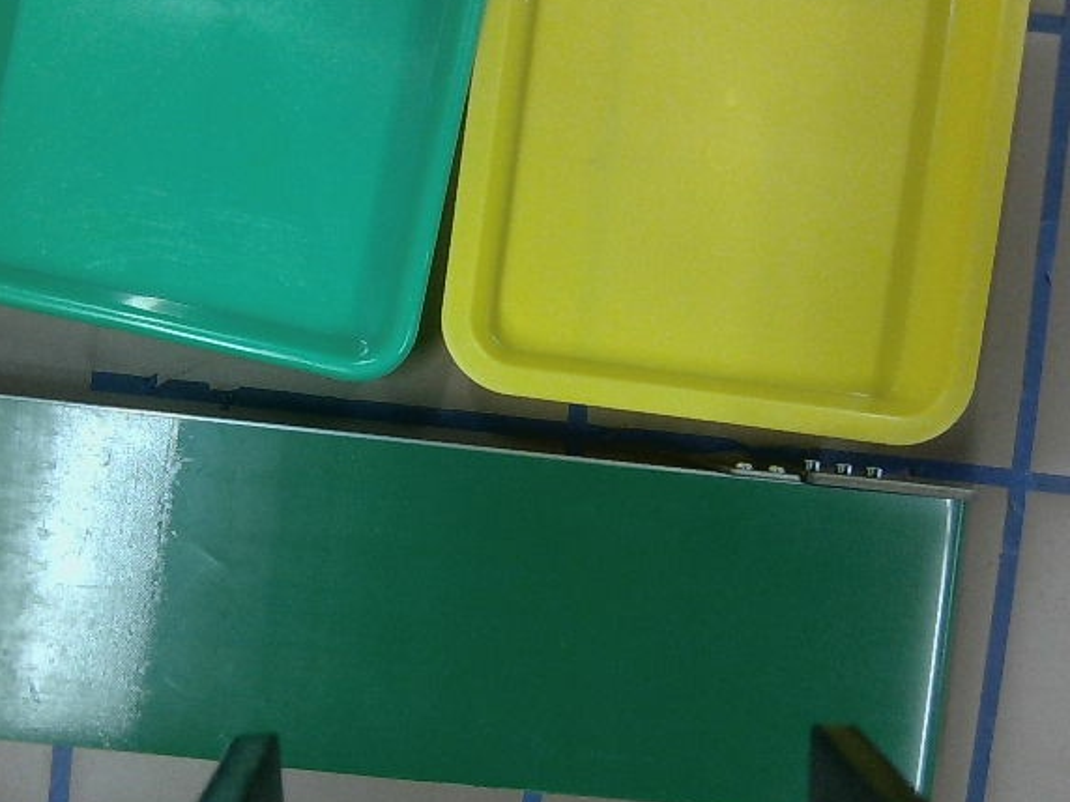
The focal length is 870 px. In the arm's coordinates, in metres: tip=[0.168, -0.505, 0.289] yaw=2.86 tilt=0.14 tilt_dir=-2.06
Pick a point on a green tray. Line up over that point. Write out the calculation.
Green tray: pixel (212, 169)
Where the gripper would land: (491, 582)
Error right in the picture ≈ -0.132 m
Error up in the picture ≈ 0.202 m
Picture right, in the arm's axes = (cos(yaw), sin(yaw)) = (cos(2.86), sin(2.86)) = (-0.961, 0.278)
Picture up, in the arm's axes = (-sin(yaw), cos(yaw)) = (-0.278, -0.961)
Move = error right × picture right + error up × picture up = -0.132 × (-0.961, 0.278) + 0.202 × (-0.278, -0.961) = (0.071, -0.231) m
New position = tip + move = (0.168, -0.505) + (0.071, -0.231) = (0.239, -0.736) m
Distance to move = √(0.071² + (-0.231)²) = 0.242 m
Lined up already (within 0.02 m)? 0.242 ≥ 0.02, so no
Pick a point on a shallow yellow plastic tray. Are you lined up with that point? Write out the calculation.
Shallow yellow plastic tray: pixel (730, 191)
Where the gripper would land: (491, 582)
Error right in the picture ≈ 0.128 m
Error up in the picture ≈ 0.187 m
Picture right, in the arm's axes = (cos(yaw), sin(yaw)) = (cos(2.86), sin(2.86)) = (-0.961, 0.278)
Picture up, in the arm's axes = (-sin(yaw), cos(yaw)) = (-0.278, -0.961)
Move = error right × picture right + error up × picture up = 0.128 × (-0.961, 0.278) + 0.187 × (-0.278, -0.961) = (-0.175, -0.144) m
New position = tip + move = (0.168, -0.505) + (-0.175, -0.144) = (-0.007, -0.649) m
Distance to move = √((-0.175)² + (-0.144)²) = 0.227 m
Lined up (within 0.02 m)? 0.227 ≥ 0.02, so no
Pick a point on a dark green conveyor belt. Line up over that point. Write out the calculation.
Dark green conveyor belt: pixel (131, 580)
Where the gripper would land: (491, 582)
Error right in the picture ≈ -0.156 m
Error up in the picture ≈ 0.005 m
Picture right, in the arm's axes = (cos(yaw), sin(yaw)) = (cos(2.86), sin(2.86)) = (-0.961, 0.278)
Picture up, in the arm's axes = (-sin(yaw), cos(yaw)) = (-0.278, -0.961)
Move = error right × picture right + error up × picture up = -0.156 × (-0.961, 0.278) + 0.005 × (-0.278, -0.961) = (0.149, -0.048) m
New position = tip + move = (0.168, -0.505) + (0.149, -0.048) = (0.317, -0.553) m
Distance to move = √(0.149² + (-0.048)²) = 0.157 m
Lined up already (within 0.02 m)? 0.157 ≥ 0.02, so no
